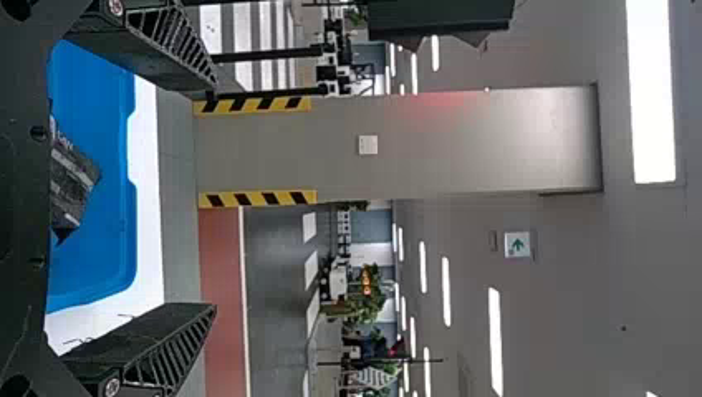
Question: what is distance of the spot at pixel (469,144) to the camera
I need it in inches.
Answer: 92.4 inches

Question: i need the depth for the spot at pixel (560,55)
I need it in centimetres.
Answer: 272.1 centimetres

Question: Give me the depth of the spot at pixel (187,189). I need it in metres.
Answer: 2.283 metres

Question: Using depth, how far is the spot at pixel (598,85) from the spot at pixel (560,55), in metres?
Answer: 0.538 metres

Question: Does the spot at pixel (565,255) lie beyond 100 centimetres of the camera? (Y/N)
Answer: Y

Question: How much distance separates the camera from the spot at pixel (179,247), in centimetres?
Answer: 214.0 centimetres

